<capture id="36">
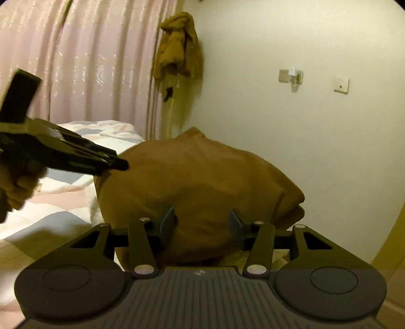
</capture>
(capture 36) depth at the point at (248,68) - 130 centimeters
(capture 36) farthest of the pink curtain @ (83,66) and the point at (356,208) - the pink curtain @ (83,66)
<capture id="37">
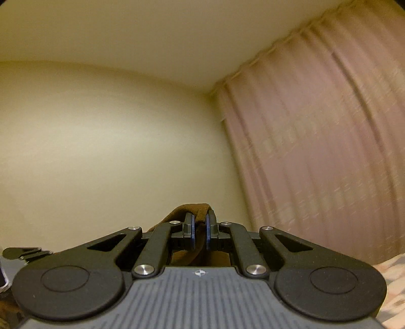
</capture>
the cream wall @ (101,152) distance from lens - 120 centimeters
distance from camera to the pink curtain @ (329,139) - 138 centimeters
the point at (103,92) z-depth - 135 centimeters
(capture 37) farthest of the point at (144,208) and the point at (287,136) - the point at (287,136)
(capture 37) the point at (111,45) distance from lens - 122 centimeters
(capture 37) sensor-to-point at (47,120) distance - 96 centimeters
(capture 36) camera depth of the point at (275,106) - 117 centimeters
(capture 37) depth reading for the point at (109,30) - 106 centimeters
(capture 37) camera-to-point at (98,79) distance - 134 centimeters
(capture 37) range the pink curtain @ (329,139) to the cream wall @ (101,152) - 185 centimeters
